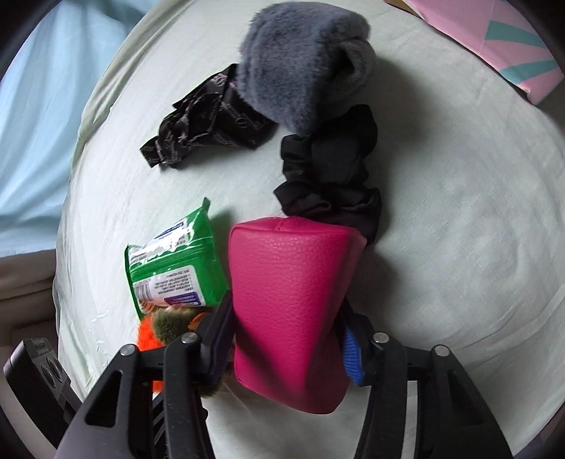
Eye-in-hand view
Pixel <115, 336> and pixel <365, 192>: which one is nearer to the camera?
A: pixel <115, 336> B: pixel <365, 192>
B
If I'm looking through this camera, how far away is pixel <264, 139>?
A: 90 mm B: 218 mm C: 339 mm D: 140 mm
D
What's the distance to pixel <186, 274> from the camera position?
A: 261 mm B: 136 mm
B
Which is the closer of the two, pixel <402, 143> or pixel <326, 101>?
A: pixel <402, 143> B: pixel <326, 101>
B
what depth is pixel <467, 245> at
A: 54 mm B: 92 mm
B
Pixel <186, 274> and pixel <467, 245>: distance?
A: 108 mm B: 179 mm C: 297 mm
B
